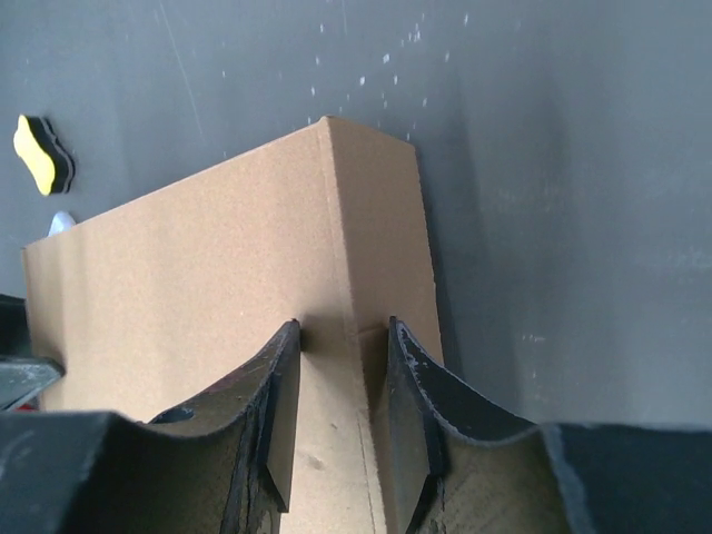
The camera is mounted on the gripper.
Query: Find the distance between the spot at <442, 282> and the camera. [inches] Use a full sentence.
Result: The spot at <442, 282> appears at a camera distance of 8.2 in.
Query: Given the spot at <142, 184> and the spot at <644, 154>, return the one farther from the camera. Use a full sentence.
Result: Of the spot at <142, 184> and the spot at <644, 154>, the camera is farther from the spot at <142, 184>.
Query: Give the depth of the spot at <58, 317> relative to the camera. [inches] Use a full sentence.
Result: The image puts the spot at <58, 317> at a depth of 10.3 in.
Query: From the camera's point of view, is the spot at <318, 137> or the spot at <411, 224> farther away? Use a full sentence.
Result: Seen from the camera, of the spot at <411, 224> and the spot at <318, 137> the further one is the spot at <411, 224>.
Query: Tell me the distance from the camera to the spot at <585, 334>. [inches] Use a full sentence.
Result: The spot at <585, 334> has a depth from the camera of 6.9 in.
Query: distance from the spot at <442, 282> to the spot at <58, 317>? [inches] Use a full sentence.
Result: The vector from the spot at <442, 282> to the spot at <58, 317> has a length of 9.0 in.
Query: How far do you reckon the spot at <142, 184> is from the spot at <318, 137>? [inches] Use a full sentence.
Result: The straight-line distance between the spot at <142, 184> and the spot at <318, 137> is 9.5 in.
Query: How far is the spot at <411, 224> away from the spot at <644, 154>? [inches] Use a full sentence.
Result: A straight line from the spot at <411, 224> to the spot at <644, 154> would be 3.5 in long.
